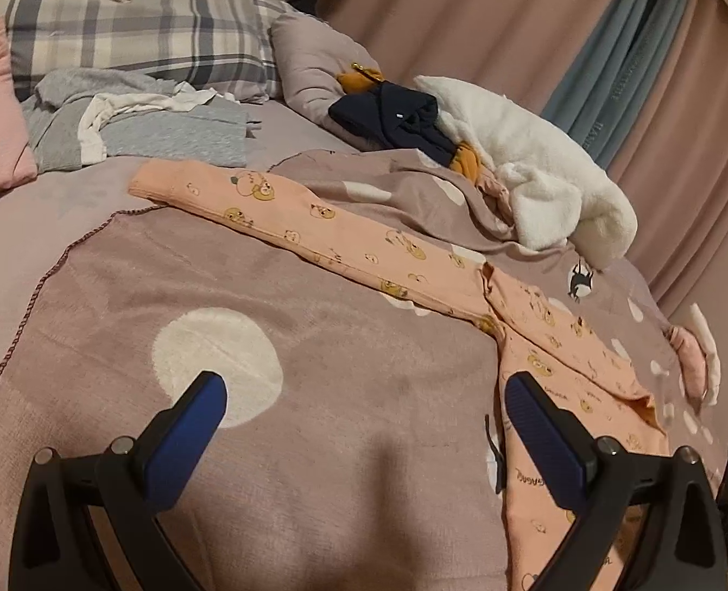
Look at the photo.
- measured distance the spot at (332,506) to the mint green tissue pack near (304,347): Mint green tissue pack not found.
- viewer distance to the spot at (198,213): 21.5 centimeters.
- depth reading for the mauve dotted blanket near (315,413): 14.8 centimeters.
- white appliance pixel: No white appliance in this image.
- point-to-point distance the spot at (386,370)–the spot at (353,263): 9.7 centimeters.
